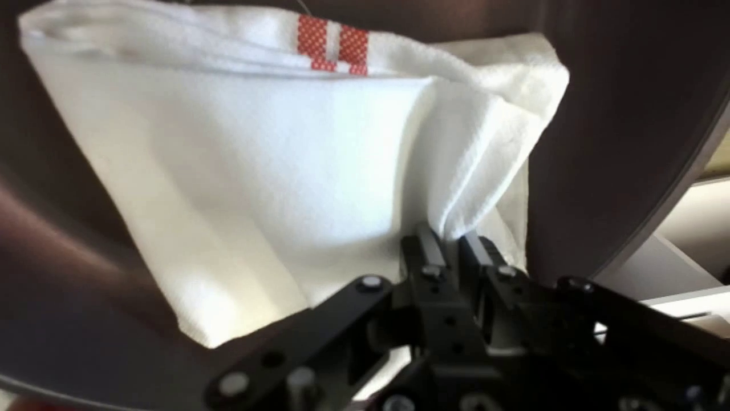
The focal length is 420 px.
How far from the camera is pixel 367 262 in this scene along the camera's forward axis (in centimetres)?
16.7

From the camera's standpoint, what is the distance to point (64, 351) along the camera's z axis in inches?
6.85

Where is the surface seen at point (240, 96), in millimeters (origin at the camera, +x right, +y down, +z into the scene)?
(-40, -36, 136)

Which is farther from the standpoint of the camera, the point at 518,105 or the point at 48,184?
the point at 48,184

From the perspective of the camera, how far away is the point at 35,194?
0.571ft

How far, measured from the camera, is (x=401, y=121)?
5.88 inches

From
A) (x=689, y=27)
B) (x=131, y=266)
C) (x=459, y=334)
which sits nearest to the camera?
(x=459, y=334)

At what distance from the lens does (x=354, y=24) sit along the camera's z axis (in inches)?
6.12

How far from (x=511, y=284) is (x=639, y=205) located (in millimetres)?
59

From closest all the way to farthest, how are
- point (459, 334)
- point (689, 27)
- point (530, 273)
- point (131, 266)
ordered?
point (459, 334) → point (689, 27) → point (530, 273) → point (131, 266)

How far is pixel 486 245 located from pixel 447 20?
8.5 cm

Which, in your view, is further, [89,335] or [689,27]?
[89,335]

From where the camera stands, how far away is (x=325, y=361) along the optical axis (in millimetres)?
96

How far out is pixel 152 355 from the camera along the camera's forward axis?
18.7cm

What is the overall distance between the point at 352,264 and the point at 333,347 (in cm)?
6.9

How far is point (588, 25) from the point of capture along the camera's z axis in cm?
15.0

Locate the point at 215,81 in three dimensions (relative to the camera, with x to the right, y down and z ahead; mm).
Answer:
(-48, -40, 133)

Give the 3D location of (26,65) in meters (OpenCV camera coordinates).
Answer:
(-0.123, -0.051, 0.153)

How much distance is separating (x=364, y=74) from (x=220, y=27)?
0.048m

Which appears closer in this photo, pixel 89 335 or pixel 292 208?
pixel 292 208

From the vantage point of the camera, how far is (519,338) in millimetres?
107

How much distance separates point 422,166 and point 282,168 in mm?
51
